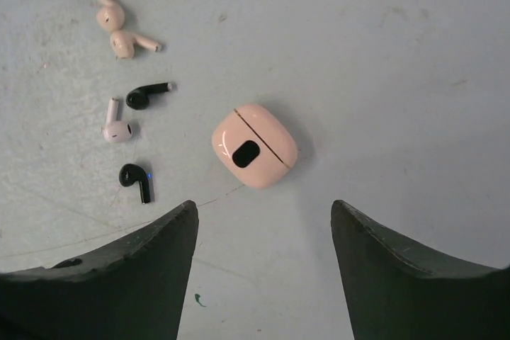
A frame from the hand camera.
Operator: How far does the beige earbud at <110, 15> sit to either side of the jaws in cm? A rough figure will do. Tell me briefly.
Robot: 10 cm to the left, roughly.
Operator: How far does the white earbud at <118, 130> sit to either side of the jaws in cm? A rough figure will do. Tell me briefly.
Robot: 10 cm to the left, roughly.
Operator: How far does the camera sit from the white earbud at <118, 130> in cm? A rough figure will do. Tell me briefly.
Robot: About 21 cm.
